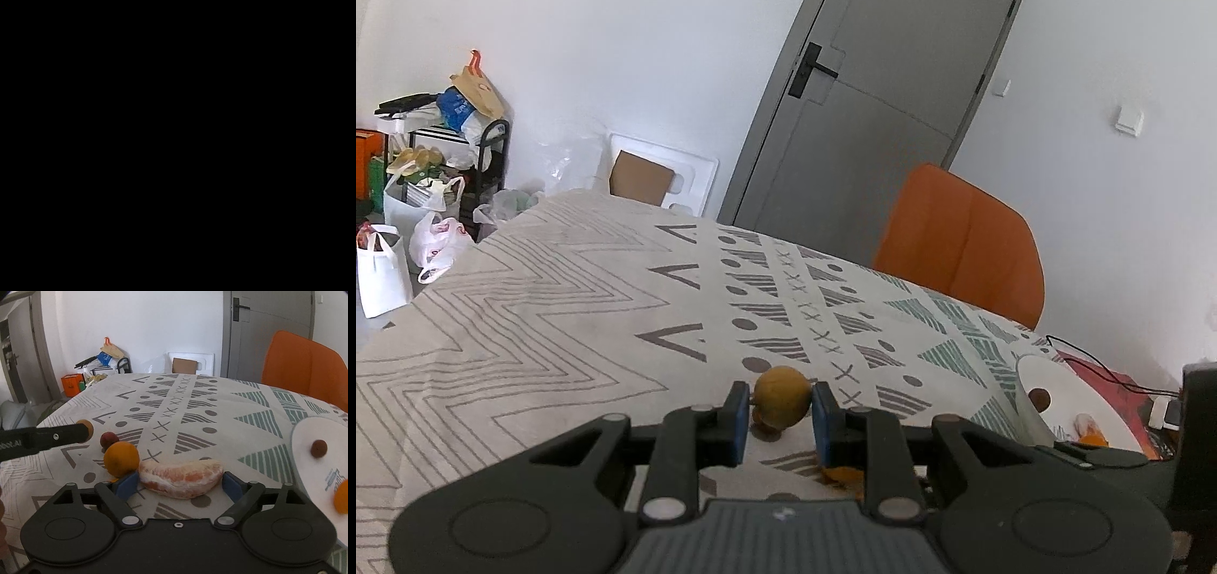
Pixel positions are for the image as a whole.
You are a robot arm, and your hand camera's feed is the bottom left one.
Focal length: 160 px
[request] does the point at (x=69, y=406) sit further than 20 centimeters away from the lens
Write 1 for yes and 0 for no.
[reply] 1
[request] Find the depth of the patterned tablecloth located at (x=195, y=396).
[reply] 29.7 centimeters.
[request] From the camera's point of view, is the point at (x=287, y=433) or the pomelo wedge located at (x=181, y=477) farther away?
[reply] The point at (x=287, y=433).
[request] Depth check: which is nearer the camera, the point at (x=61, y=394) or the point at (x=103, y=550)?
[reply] The point at (x=103, y=550).
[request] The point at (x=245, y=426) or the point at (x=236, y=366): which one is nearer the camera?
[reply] The point at (x=245, y=426).
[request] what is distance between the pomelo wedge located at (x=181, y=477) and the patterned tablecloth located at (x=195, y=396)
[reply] 20.4 centimeters.
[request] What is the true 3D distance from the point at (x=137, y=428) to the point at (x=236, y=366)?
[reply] 146.4 centimeters.
